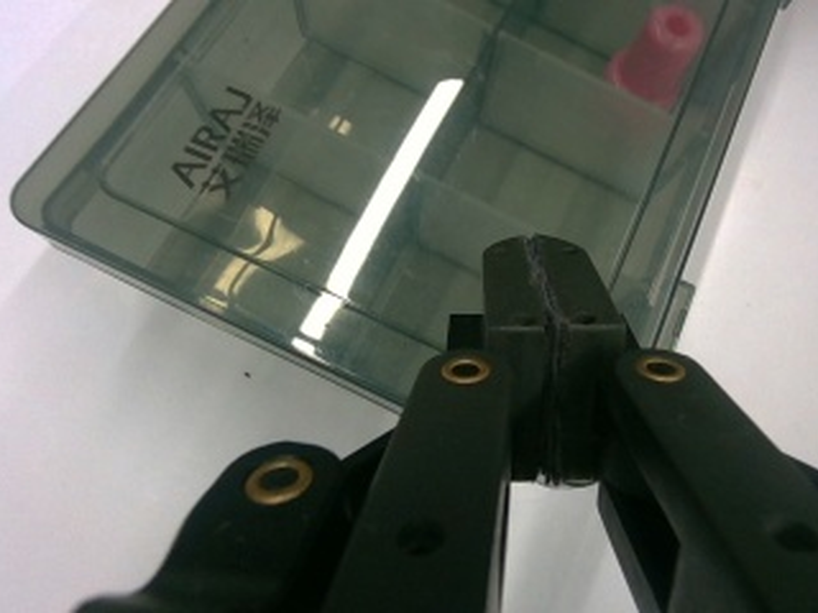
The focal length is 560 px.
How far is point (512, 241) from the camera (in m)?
0.122
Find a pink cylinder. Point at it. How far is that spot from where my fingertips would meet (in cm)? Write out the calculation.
Where the fingertips would meet: pixel (540, 316), depth ≈ 11.2 cm
Pink cylinder: pixel (650, 65), depth ≈ 16.6 cm
Forward = object depth - fingertip depth = 16.6 - 11.2 = 5.4 cm
Right of the fingertips ≈ 3.8 cm
Down from the fingertips ≈ -7.4 cm
Straight-line distance = √(forward² + right² + down²) = √(5.4² + 3.8² + (-7.4)²) = 9.9 cm
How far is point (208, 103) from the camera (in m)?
0.134
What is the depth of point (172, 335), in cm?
15.5
